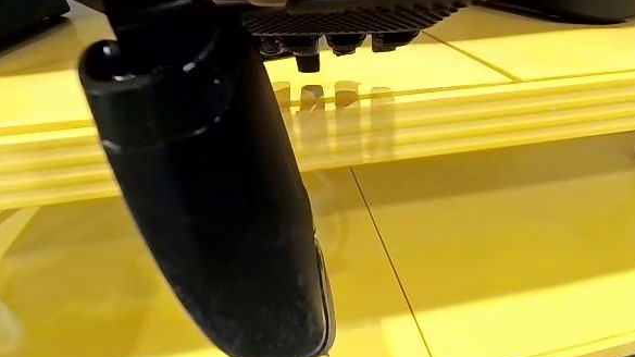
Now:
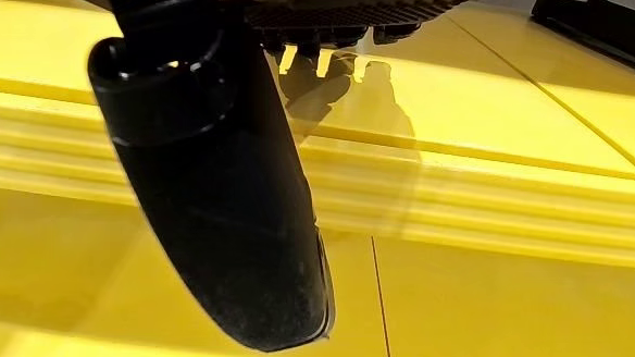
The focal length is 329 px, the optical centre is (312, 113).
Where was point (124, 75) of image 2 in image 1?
on the gripper
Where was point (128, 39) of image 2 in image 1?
on the gripper
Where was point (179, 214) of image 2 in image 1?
on the gripper
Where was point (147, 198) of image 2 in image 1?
on the gripper
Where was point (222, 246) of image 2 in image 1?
on the gripper
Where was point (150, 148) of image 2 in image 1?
on the gripper
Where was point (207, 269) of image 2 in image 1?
on the gripper
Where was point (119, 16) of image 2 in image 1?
on the gripper
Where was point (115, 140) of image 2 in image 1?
on the gripper
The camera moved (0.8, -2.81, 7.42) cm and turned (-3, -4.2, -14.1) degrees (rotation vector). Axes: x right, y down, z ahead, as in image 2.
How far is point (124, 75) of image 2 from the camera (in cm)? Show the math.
In image 1: it moves with the camera, so can't triangulate
Depth: about 5.7 cm
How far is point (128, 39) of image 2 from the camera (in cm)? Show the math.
In image 1: it moves with the camera, so can't triangulate
Depth: about 5.8 cm
